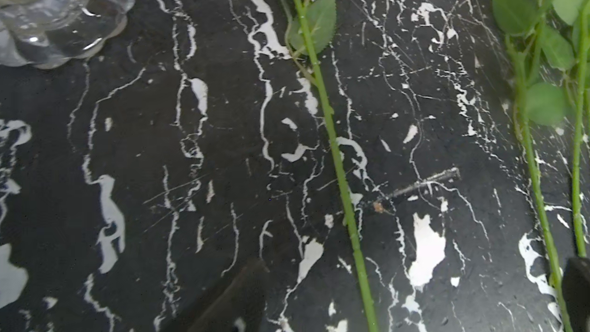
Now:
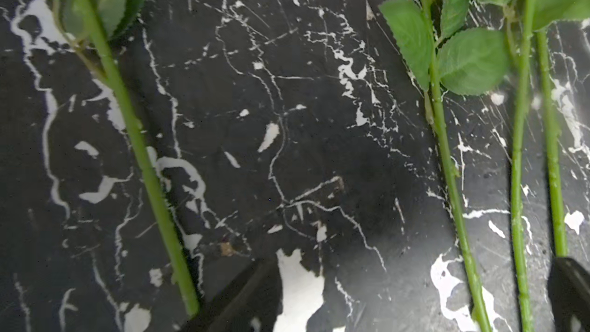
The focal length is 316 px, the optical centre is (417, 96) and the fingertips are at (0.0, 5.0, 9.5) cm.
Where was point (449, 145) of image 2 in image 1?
[532, 157]
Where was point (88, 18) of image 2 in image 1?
[308, 39]
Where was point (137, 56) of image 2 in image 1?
[327, 68]
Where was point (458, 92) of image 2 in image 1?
[536, 122]
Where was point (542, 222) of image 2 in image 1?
out of view
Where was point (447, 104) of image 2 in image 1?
[528, 129]
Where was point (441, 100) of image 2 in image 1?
[527, 125]
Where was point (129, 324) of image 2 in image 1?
[308, 252]
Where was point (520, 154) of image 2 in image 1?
[577, 170]
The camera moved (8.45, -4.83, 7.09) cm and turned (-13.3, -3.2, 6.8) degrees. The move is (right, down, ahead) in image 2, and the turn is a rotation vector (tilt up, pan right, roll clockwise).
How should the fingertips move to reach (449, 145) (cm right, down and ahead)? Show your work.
Match in image 1: (532, 157)
Lens distortion: small
Corrected for the turn = (532, 157) rotated by (13.3, 3.2, -6.8) degrees = (553, 68)
Disparity in x = 553 − 449 = 104 px
Pixels from centre = 553 − 417 = 136 px
Depth = (focal length × move right − pixels from centre × move ahead) ÷ disparity = (316 × 8.45 − 136 × 7.09) ÷ 104 = (2670.2 − 964.24) ÷ 104 = 1705.96 ÷ 104 = 16.4 cm
Right of the camera = (x − centre x) × depth ÷ focal length = (449 − 417) × 16.4 ÷ 316 = 1.7 cm
Down from the camera = (y − centre y) × depth ÷ focal length = (145 − 96) × 16.4 ÷ 316 = 2.5 cm
Offset = (right, down, depth) − fingertips = (1.7, 2.5, 16.4) − (0.0, 5.0, 9.5) = (1.7, -2.5, 6.9) cm
Would closing now pinch that exact spot? no
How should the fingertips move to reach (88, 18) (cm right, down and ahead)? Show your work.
Match in image 1: (308, 39)
Lens distortion: small
Corrected for the turn = (308, 39) rotated by (13.3, 3.2, -6.8) degrees = (310, -26)
Disparity in x = 310 − 88 = 222 px
Pixels from centre = 310 − 417 = -107 px
Depth = (focal length × move right − pixels from centre × move ahead) ÷ disparity = (316 × 8.45 − (-107) × 7.09) ÷ 222 = (2670.2 − (-758.63)) ÷ 222 = 3428.83 ÷ 222 = 15.4 cm
Right of the camera ≈ -16.1 cm
Down from the camera ≈ -3.6 cm
Offset = (right, down, depth) − fingertips = (-16.1, -3.6, 15.4) − (0.0, 5.0, 9.5) = (-16.1, -8.6, 5.9) cm
Would closing now pinch that exact spot? no
